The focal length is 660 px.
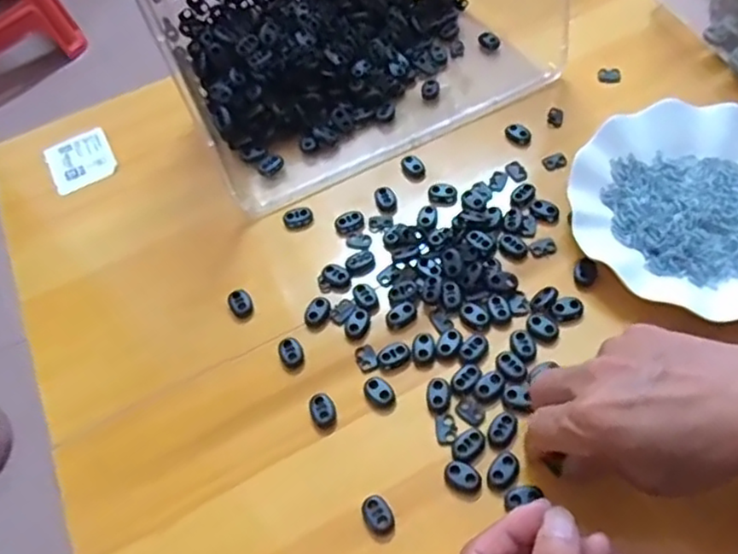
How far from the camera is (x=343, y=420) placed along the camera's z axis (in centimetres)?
41.0

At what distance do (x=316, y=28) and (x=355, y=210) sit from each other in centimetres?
16.1

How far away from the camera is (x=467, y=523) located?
36.9 centimetres

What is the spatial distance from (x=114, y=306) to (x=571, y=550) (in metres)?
0.334

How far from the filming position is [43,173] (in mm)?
561

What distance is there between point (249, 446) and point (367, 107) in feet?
0.934

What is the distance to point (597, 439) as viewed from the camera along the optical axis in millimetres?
305

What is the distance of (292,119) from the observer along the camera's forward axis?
0.529 metres

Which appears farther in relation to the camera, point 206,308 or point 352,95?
point 352,95

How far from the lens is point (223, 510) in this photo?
38.1 cm

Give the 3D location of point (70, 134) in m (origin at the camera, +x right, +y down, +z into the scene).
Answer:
(-0.260, -0.125, 0.594)

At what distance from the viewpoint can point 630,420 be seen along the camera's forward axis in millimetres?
297

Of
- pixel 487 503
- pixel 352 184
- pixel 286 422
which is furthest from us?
pixel 352 184

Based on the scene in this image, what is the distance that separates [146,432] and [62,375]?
7.3cm

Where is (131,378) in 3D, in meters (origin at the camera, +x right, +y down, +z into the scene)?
(-0.149, 0.064, 0.431)

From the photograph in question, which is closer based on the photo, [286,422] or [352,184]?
[286,422]

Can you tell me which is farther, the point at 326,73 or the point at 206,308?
the point at 326,73

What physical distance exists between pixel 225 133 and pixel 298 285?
0.149 meters

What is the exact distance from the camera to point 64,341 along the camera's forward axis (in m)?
0.450

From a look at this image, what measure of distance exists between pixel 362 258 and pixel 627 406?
224mm

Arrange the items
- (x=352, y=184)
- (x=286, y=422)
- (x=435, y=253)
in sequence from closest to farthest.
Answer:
(x=286, y=422) → (x=435, y=253) → (x=352, y=184)

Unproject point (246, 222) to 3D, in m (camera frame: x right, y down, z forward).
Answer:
(-0.093, -0.042, 0.509)

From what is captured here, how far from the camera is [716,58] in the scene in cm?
52.6
